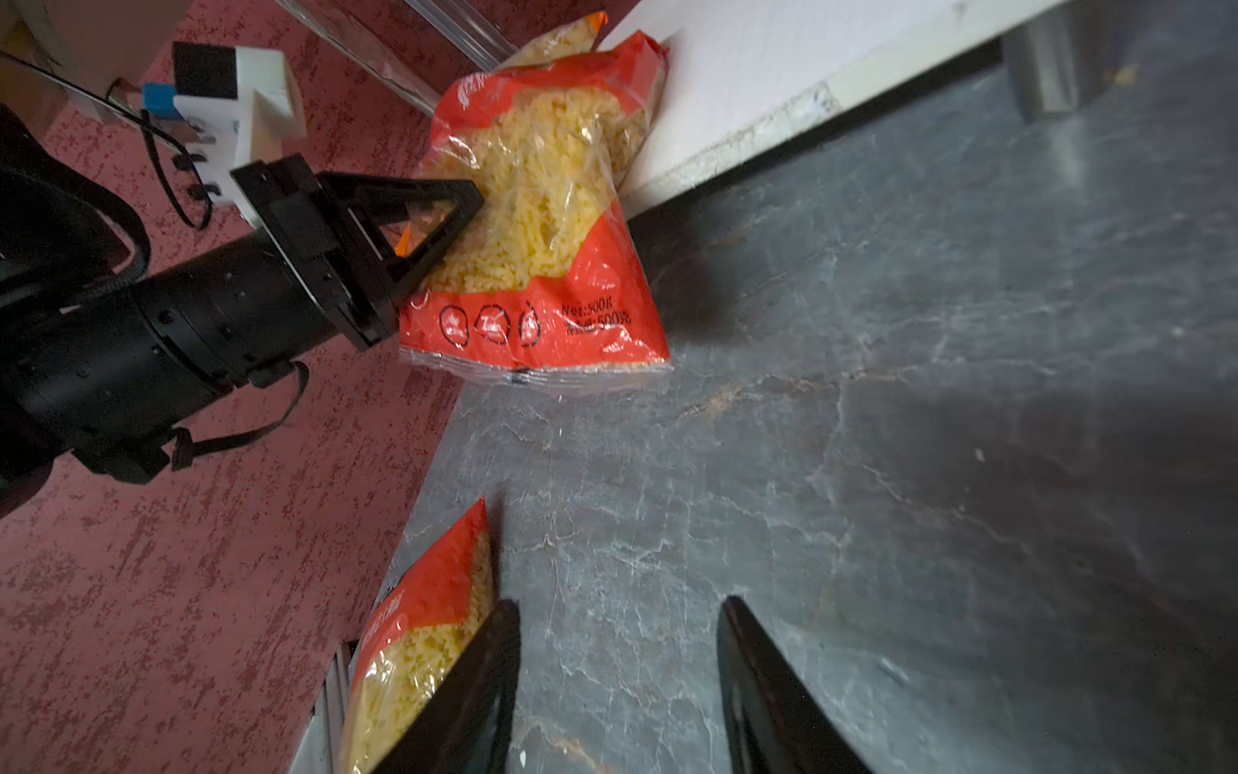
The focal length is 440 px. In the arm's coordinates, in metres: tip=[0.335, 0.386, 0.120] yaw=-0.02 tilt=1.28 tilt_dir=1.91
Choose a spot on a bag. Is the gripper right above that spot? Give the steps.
Bag: pixel (427, 619)
Going straight down, the gripper lands at: (835, 656)
Error right in the image ≈ -0.246 m
Error up in the image ≈ 0.036 m
Image right, in the arm's axes = (cos(yaw), sin(yaw)) = (cos(-0.02), sin(-0.02)) = (1.000, -0.020)
Image up, in the arm's axes = (-sin(yaw), cos(yaw)) = (0.020, 1.000)
Move = error right × image right + error up × image up = -0.246 × (1.000, -0.020) + 0.036 × (0.020, 1.000) = (-0.245, 0.041) m
Goal = tip + move = (0.335, 0.386) + (-0.245, 0.041) = (0.090, 0.427) m
Distance to move = √((-0.245)² + 0.041²) = 0.248 m
Lined up (within 0.02 m)? 0.248 ≥ 0.02, so no
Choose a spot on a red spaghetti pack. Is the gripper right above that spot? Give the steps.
Red spaghetti pack: pixel (535, 307)
Going straight down, the gripper lands at: (835, 656)
Error right in the image ≈ -0.057 m
Error up in the image ≈ 0.136 m
Image right, in the arm's axes = (cos(yaw), sin(yaw)) = (cos(-0.02), sin(-0.02)) = (1.000, -0.020)
Image up, in the arm's axes = (-sin(yaw), cos(yaw)) = (0.020, 1.000)
Move = error right × image right + error up × image up = -0.057 × (1.000, -0.020) + 0.136 × (0.020, 1.000) = (-0.054, 0.137) m
Goal = tip + move = (0.335, 0.386) + (-0.054, 0.137) = (0.281, 0.523) m
Distance to move = √((-0.054)² + 0.137²) = 0.147 m
Lined up (within 0.02 m)? 0.147 ≥ 0.02, so no
